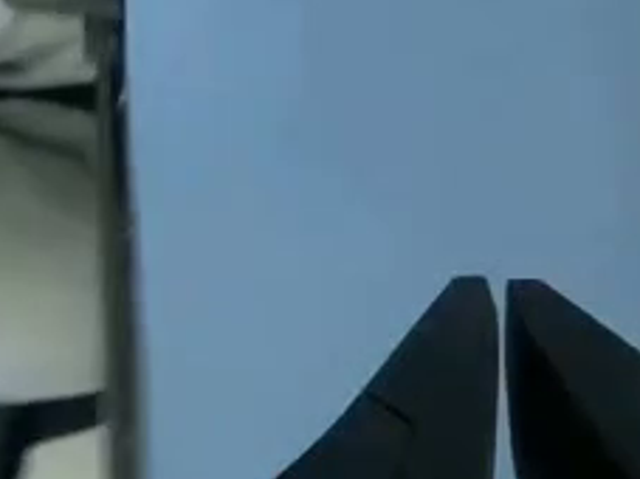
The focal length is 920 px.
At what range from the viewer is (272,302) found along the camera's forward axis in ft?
1.176

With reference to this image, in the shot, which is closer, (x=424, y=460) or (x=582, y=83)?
(x=424, y=460)

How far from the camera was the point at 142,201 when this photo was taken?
369 mm

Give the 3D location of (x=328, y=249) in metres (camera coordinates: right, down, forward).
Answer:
(0.004, 0.003, 0.348)

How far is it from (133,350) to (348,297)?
0.092m

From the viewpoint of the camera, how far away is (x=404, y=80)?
1.074ft

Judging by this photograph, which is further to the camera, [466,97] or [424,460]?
[466,97]

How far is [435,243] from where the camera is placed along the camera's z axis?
33.4 centimetres

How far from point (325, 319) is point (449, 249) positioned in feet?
0.182

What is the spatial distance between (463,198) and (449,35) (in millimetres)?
59

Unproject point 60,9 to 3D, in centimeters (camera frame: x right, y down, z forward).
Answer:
(-8.9, -8.0, 32.4)

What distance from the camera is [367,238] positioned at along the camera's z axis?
0.342m

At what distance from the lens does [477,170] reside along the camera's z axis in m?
0.324

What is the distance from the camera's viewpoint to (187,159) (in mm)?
360

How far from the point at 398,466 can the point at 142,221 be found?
31.5 centimetres

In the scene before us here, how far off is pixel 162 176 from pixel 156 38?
5.3 cm

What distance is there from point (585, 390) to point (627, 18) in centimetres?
25.5

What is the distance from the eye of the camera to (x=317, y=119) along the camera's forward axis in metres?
0.340

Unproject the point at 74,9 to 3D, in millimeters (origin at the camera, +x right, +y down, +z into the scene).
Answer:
(-84, -81, 327)

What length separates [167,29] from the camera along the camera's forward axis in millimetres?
353
